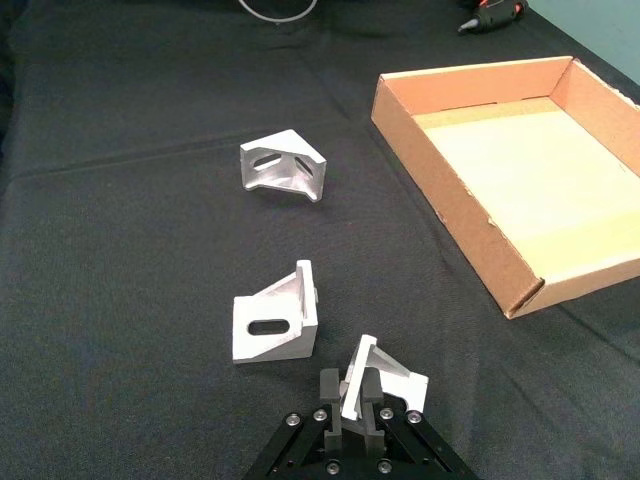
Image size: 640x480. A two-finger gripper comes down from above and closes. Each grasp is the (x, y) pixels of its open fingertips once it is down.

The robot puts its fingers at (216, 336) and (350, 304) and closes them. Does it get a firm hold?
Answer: Yes

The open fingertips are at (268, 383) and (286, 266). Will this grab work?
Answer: Yes

